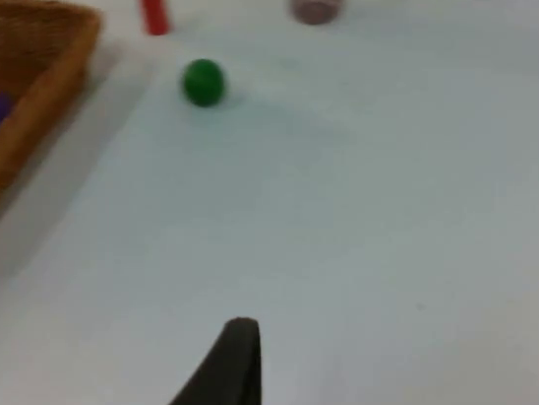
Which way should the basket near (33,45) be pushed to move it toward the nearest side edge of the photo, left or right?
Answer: left
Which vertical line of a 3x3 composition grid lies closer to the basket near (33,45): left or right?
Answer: left
